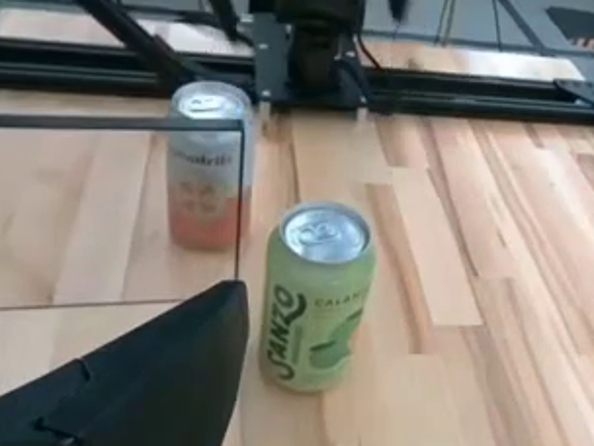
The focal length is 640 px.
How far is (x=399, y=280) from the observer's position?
51.8cm

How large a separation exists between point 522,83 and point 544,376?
0.447m

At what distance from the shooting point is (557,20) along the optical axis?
10.590 feet

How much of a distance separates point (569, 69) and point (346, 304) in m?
0.634

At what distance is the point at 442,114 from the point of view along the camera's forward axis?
2.371 feet

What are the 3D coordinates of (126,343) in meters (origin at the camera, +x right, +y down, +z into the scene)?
(-0.021, 0.015, 0.084)

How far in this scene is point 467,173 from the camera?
642 millimetres

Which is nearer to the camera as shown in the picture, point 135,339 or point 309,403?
point 135,339

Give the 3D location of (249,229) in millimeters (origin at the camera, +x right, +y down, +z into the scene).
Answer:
(-37, 5, 534)

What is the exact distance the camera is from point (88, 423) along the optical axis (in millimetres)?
65

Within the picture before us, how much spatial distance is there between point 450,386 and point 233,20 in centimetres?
29.7

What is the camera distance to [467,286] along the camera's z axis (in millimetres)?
521

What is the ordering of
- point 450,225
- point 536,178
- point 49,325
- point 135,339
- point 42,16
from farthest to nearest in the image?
1. point 42,16
2. point 536,178
3. point 450,225
4. point 49,325
5. point 135,339

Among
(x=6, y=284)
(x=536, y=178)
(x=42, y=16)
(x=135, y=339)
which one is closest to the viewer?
(x=135, y=339)

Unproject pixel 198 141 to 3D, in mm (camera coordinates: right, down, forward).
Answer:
(-66, -57, 454)

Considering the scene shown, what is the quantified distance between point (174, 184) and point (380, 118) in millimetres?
299

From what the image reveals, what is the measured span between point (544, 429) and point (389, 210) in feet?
0.788

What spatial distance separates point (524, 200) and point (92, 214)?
40.3 centimetres

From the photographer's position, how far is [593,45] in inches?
119.64

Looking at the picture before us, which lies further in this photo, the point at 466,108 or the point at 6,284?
the point at 466,108

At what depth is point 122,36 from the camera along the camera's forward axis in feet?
2.115

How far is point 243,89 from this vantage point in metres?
0.697

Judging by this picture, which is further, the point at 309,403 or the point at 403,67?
the point at 403,67
